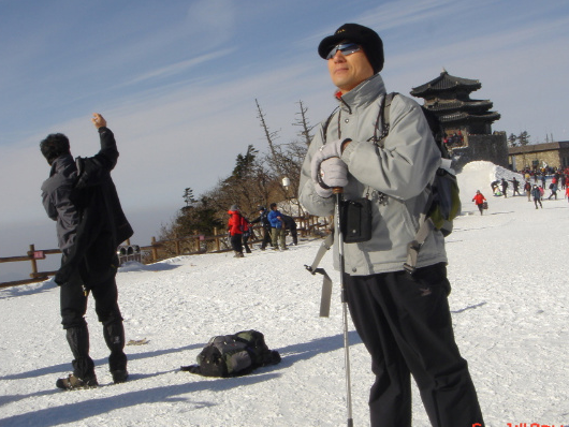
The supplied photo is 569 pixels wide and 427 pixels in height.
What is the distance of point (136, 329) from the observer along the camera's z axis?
25.2 ft

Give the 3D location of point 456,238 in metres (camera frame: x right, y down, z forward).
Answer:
(5.80, 0.85, 20.45)

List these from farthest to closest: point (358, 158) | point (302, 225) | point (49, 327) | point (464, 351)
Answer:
point (302, 225)
point (49, 327)
point (464, 351)
point (358, 158)

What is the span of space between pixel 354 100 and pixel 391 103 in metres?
0.19

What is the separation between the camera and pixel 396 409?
8.36ft

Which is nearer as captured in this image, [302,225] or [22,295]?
[22,295]

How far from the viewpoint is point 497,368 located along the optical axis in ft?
13.7

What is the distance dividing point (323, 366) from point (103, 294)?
178cm

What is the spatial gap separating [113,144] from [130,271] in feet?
43.5

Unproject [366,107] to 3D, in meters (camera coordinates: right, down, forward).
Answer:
(0.36, -0.46, 2.65)

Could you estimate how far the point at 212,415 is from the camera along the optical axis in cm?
374

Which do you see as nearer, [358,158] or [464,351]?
[358,158]

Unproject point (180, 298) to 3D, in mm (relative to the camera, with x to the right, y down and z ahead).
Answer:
(-1699, 1402, 10101)

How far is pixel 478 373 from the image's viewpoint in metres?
4.09

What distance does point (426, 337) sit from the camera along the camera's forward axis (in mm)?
2381

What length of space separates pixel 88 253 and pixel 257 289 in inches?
234

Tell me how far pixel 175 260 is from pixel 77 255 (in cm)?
1674

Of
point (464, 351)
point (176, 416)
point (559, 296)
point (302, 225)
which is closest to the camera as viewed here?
point (176, 416)

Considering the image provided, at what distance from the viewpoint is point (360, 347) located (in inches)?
200

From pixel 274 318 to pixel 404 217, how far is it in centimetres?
519

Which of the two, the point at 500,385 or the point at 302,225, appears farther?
the point at 302,225

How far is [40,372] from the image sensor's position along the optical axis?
18.5 feet

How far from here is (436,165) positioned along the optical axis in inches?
94.2
